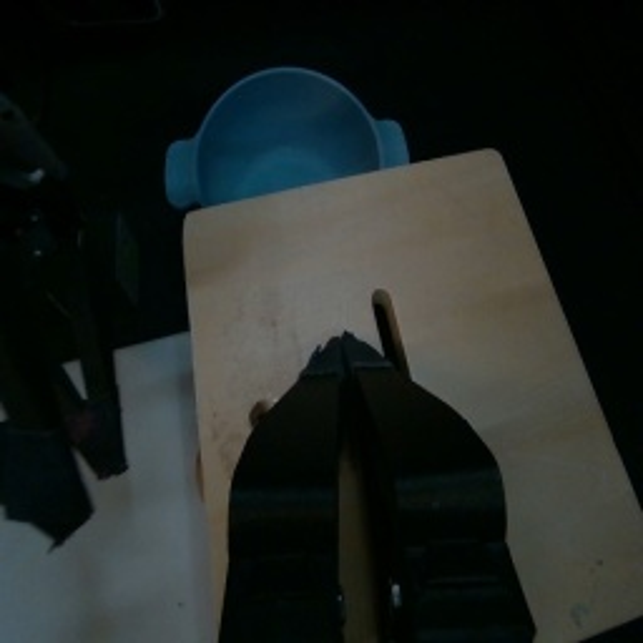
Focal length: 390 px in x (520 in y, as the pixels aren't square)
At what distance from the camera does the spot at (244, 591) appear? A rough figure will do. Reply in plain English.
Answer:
Close to 7 centimeters.
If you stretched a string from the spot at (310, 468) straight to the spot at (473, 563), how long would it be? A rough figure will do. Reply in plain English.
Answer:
My estimate is 3 centimeters.
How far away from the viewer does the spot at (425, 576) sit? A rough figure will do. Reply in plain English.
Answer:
7 centimeters.
